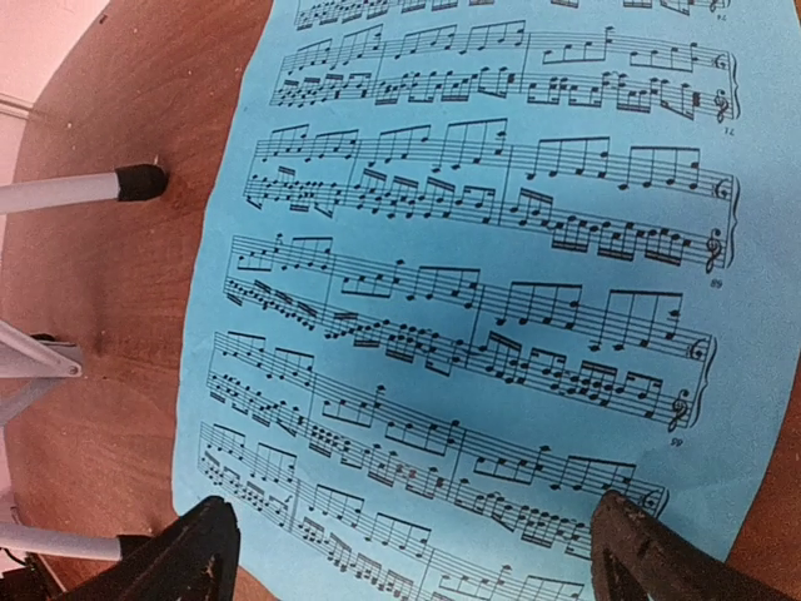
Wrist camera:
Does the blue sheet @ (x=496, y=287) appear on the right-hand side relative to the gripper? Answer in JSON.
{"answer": true}

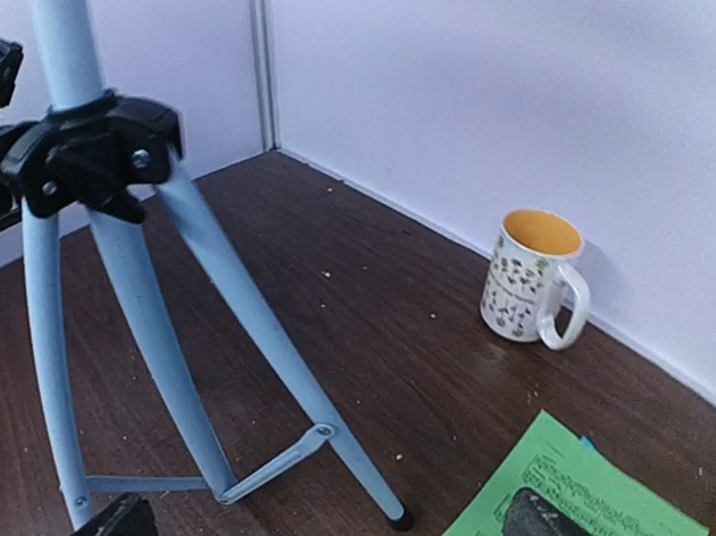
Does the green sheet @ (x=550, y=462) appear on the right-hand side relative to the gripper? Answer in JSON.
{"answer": true}

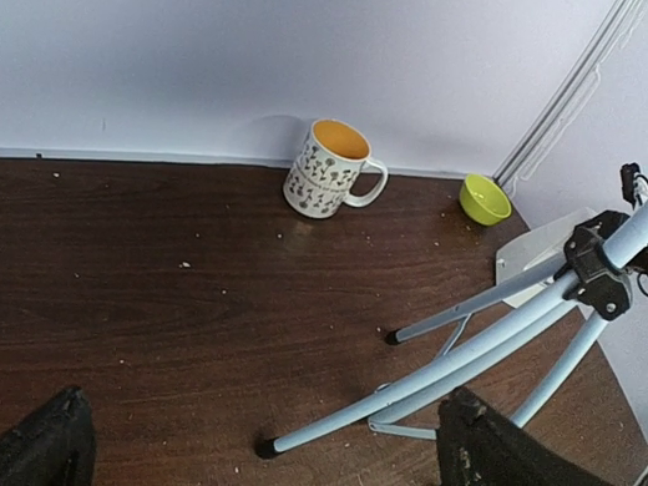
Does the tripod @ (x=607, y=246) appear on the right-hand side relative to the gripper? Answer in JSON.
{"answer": true}

